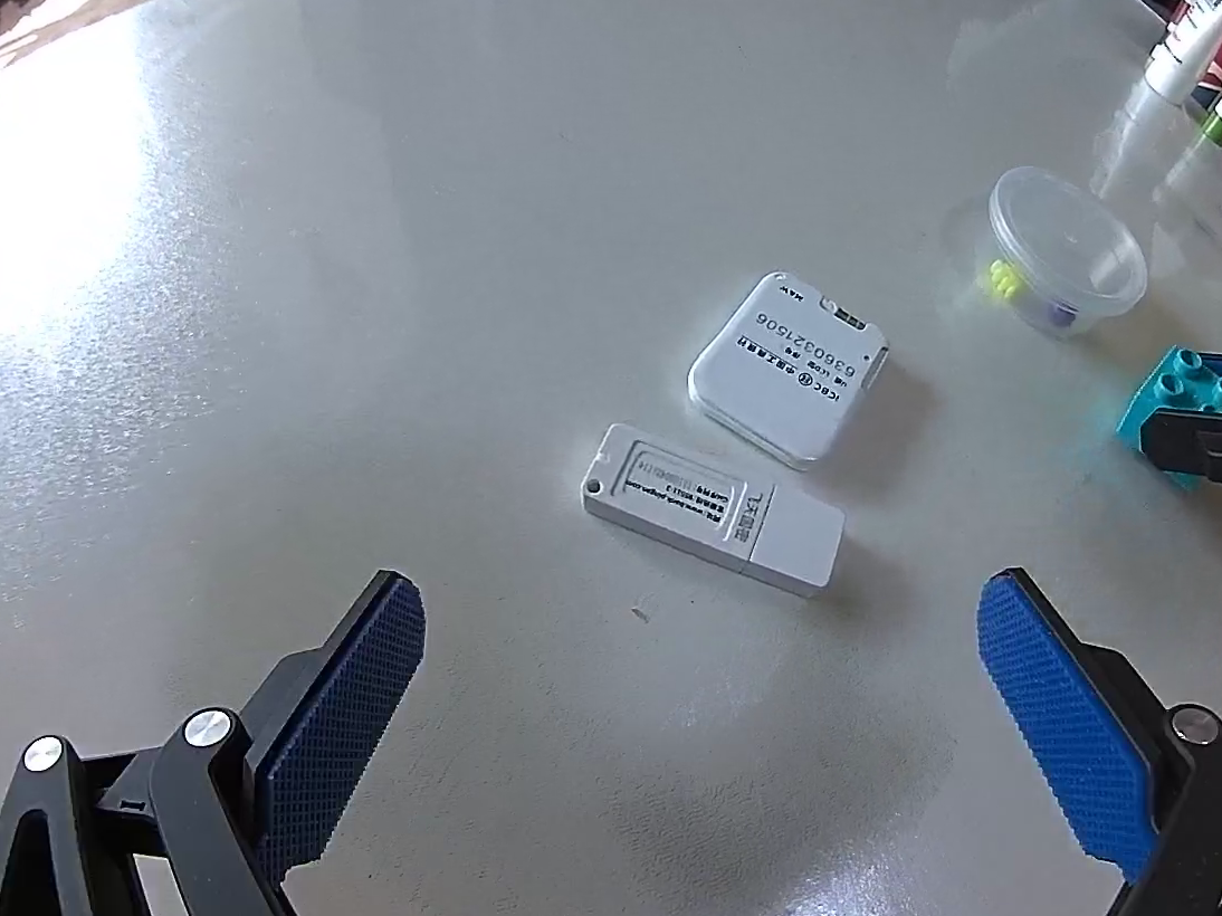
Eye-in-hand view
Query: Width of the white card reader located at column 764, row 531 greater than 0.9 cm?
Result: yes
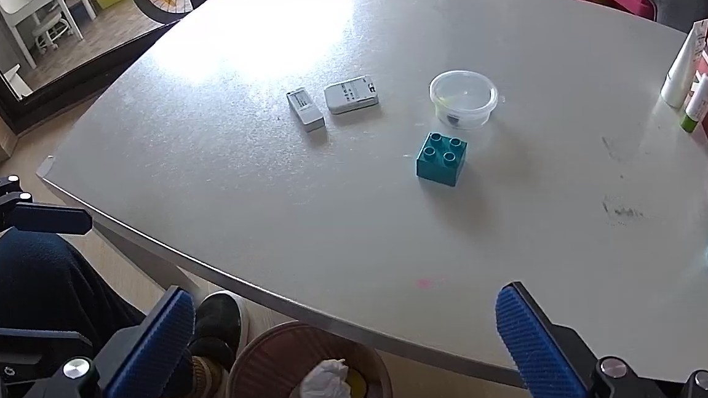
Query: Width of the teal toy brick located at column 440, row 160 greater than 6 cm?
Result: no
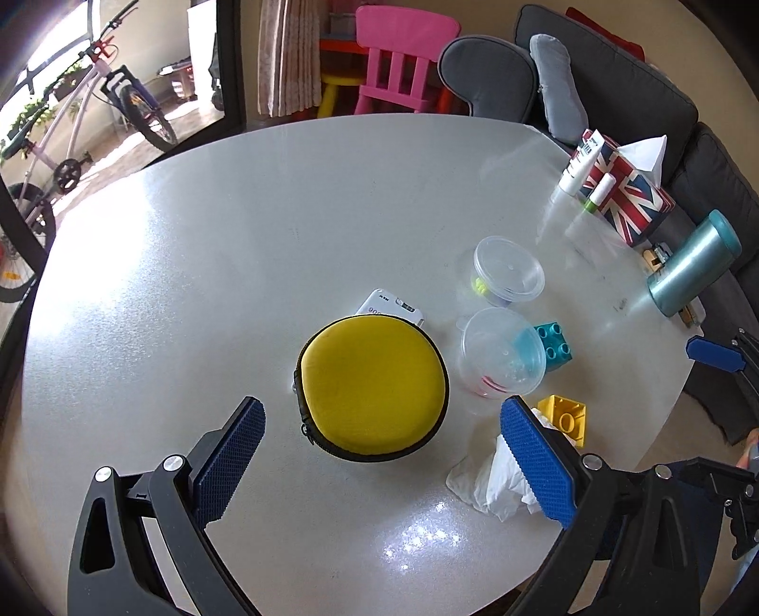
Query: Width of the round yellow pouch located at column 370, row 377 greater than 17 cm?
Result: no
